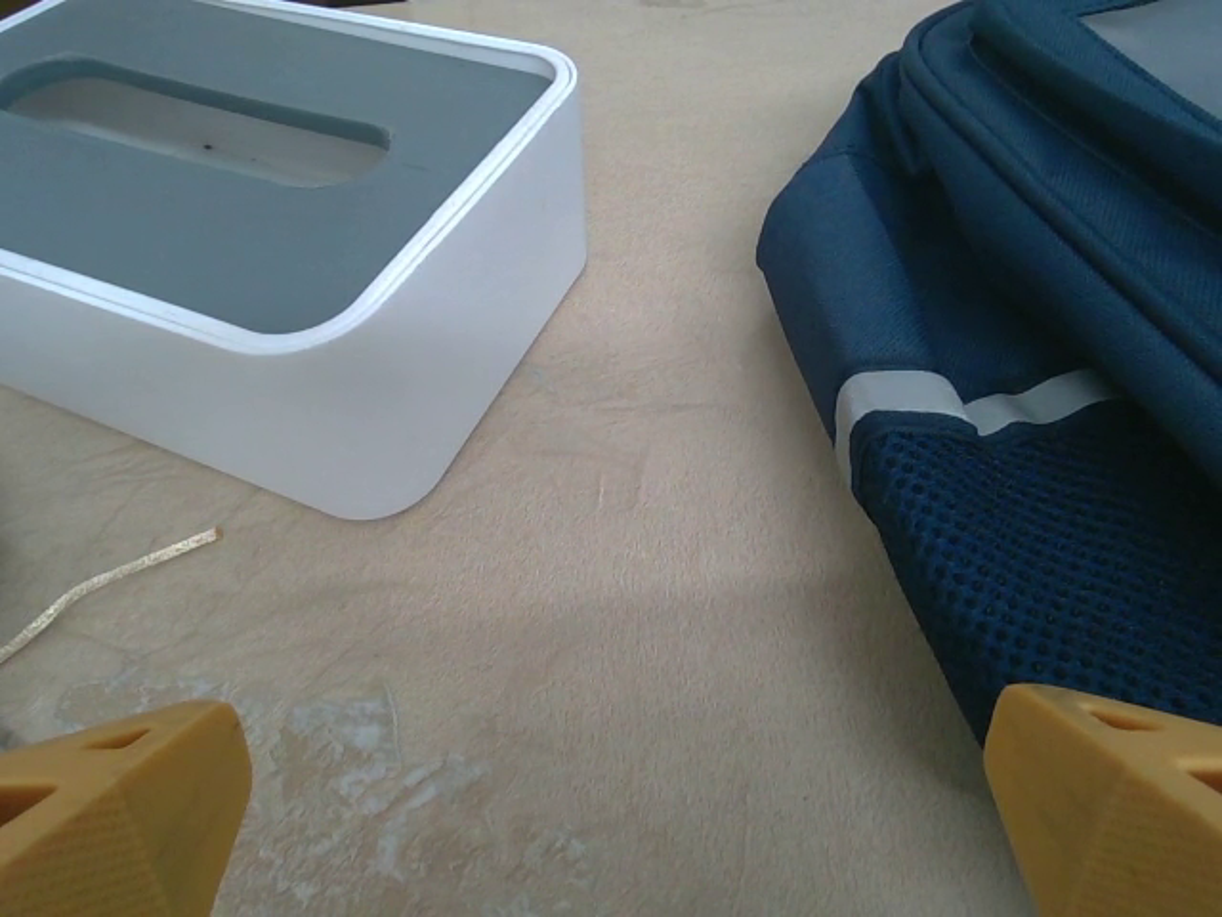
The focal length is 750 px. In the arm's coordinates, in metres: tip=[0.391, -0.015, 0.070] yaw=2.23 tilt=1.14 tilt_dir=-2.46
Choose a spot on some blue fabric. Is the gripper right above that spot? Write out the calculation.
Blue fabric: at (1003, 220)
Going straight down, the gripper lands at: (630, 843)
Gap right in the image: about 0.084 m
Gap up in the image: about 0.111 m
Image right, in the arm's axes = (cos(yaw), sin(yaw)) = (cos(2.23), sin(2.23)) = (-0.612, 0.790)
Image up, in the arm's axes = (-sin(yaw), cos(yaw)) = (-0.790, -0.612)
Move = gap right * image right + gap up * image up = 0.084 * (-0.612, 0.790) + 0.111 * (-0.790, -0.612) = (-0.139, -0.002) m
New position = tip + move = (0.391, -0.015) + (-0.139, -0.002) = (0.252, -0.017) m
Distance to move = sqrt((-0.139)^2 + (-0.002)^2) = 0.139 m
Lined up (within 0.02 m)? 0.139 >= 0.02, so no
